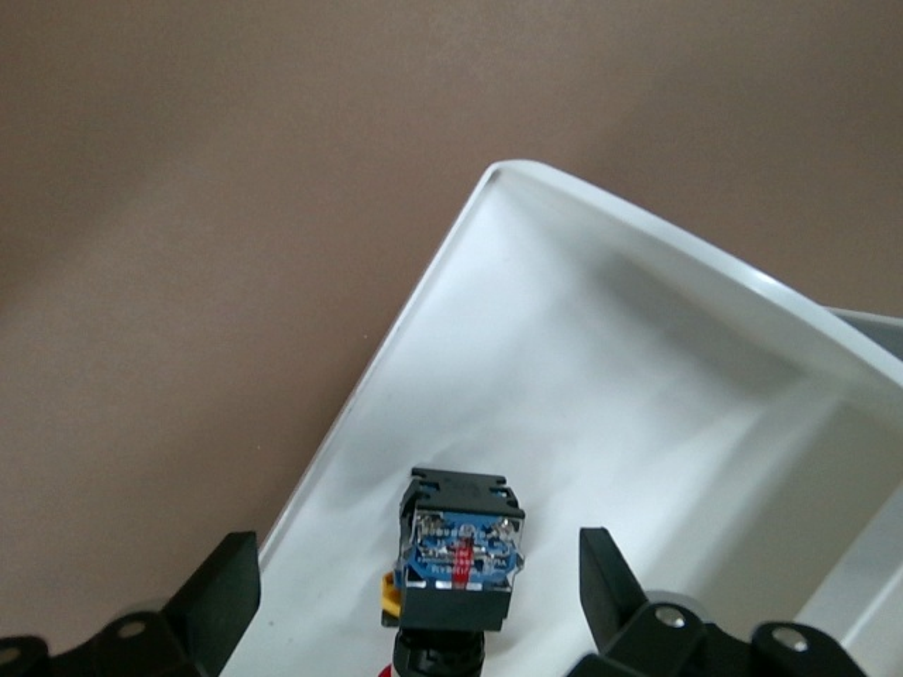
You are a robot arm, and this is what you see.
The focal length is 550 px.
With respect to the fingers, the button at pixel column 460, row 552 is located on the right.
